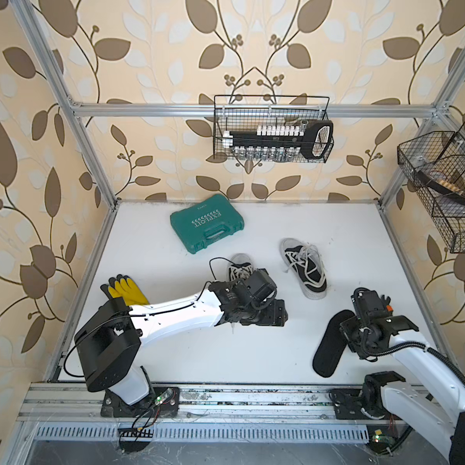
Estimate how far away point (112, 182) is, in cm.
119.9
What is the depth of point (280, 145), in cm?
87.3
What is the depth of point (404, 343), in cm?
56.1
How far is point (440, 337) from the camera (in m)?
0.915
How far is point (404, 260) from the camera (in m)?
1.096
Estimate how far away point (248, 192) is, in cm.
123.3
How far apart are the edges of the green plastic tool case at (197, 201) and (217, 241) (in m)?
0.189
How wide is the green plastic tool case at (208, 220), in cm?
24.9
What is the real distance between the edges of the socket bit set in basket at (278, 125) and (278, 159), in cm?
10.6
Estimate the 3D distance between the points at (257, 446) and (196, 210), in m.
0.776
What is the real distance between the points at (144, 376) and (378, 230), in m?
0.989
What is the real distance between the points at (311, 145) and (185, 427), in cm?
84.2
